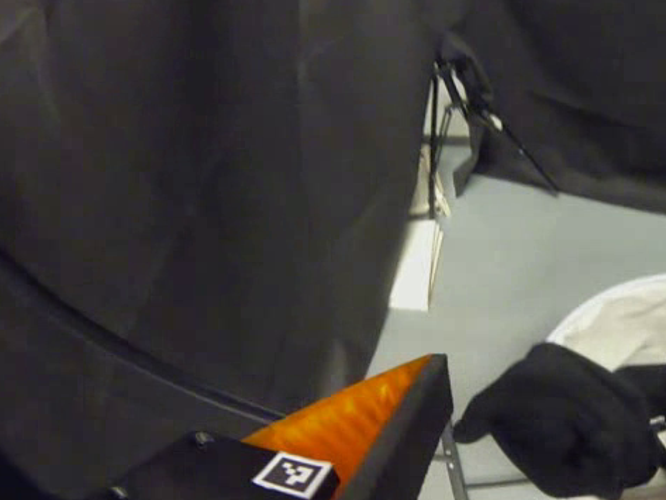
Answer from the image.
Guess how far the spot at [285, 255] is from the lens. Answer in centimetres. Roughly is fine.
About 90 centimetres from the camera.
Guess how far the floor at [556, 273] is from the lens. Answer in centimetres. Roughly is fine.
About 110 centimetres from the camera.
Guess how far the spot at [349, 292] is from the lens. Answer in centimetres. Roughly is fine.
About 108 centimetres from the camera.
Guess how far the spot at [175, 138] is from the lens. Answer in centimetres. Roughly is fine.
About 66 centimetres from the camera.
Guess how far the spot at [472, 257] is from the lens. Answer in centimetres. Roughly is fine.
About 123 centimetres from the camera.
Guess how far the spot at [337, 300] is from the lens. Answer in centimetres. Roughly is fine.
About 105 centimetres from the camera.
